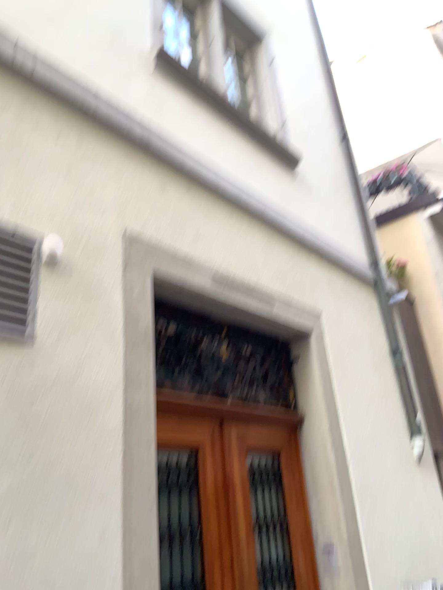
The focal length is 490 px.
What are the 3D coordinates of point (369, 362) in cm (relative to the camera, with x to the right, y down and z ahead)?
(135, 63, 453)

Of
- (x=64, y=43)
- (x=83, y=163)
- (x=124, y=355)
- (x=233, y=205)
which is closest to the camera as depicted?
(x=124, y=355)

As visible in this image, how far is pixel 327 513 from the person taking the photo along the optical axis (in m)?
3.31

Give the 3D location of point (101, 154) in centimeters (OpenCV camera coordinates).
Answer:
(-66, -77, 272)

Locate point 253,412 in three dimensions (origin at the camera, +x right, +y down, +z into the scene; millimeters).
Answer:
(209, 792, 3283)

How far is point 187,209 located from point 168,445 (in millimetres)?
1444

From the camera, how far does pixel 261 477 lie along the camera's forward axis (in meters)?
3.30

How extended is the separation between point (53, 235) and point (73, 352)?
1.82 feet

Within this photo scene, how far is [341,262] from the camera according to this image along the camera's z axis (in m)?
4.74

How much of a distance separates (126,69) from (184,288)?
4.93 ft

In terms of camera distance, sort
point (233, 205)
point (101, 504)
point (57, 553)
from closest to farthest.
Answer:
point (57, 553) → point (101, 504) → point (233, 205)

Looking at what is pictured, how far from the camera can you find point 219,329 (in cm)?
336

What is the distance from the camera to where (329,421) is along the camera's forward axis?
3590mm

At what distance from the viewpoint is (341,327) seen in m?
4.35

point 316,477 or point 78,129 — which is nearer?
point 78,129

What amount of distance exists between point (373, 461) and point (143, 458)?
2341mm

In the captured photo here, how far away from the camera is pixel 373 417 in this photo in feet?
13.7

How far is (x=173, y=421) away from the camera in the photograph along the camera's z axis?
2818 mm

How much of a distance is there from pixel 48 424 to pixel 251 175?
2.68 metres

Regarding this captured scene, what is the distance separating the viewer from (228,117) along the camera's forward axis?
4105 millimetres

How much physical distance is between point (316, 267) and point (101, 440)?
274 centimetres

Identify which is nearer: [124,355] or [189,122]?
[124,355]

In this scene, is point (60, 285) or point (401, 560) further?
point (401, 560)
